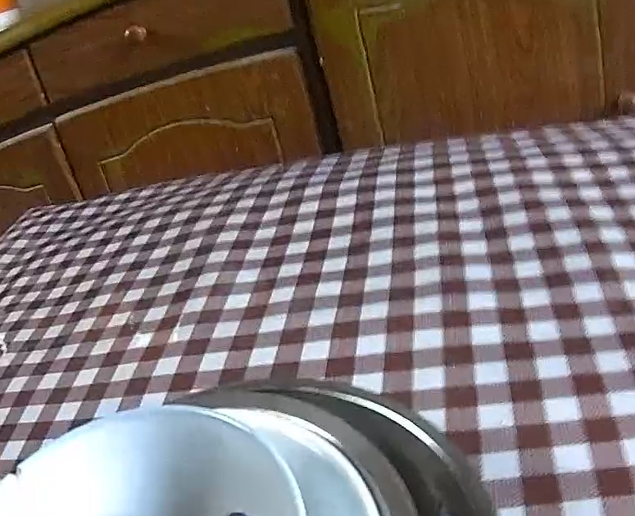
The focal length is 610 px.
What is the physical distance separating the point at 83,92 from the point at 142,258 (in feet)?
1.339

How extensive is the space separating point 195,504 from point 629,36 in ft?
2.160

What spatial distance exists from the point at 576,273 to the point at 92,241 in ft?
1.399

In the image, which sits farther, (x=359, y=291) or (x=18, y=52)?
(x=18, y=52)

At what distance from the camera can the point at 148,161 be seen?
31.87 inches

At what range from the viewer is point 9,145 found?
82.9 cm

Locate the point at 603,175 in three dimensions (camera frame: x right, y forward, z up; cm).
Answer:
(21.7, 43.1, 7.1)

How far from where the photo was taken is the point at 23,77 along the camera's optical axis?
30.45 inches

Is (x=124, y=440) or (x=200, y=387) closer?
(x=124, y=440)

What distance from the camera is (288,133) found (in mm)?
757

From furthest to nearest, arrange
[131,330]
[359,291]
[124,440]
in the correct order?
[131,330] → [359,291] → [124,440]

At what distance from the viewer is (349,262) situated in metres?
0.402

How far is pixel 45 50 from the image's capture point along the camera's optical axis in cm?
74.9

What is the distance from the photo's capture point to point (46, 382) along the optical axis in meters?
0.372

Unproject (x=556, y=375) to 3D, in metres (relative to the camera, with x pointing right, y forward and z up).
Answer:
(0.113, 0.268, -0.053)

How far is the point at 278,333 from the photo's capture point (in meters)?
0.350

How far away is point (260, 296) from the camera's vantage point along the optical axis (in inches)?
15.46

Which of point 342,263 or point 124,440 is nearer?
point 124,440

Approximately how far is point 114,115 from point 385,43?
370 millimetres

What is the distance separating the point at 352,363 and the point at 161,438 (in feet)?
0.526

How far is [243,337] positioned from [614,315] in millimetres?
211

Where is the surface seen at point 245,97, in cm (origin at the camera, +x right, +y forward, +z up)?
(-9.0, 74.3, 20.4)

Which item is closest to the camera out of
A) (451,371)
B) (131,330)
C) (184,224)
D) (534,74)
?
(451,371)
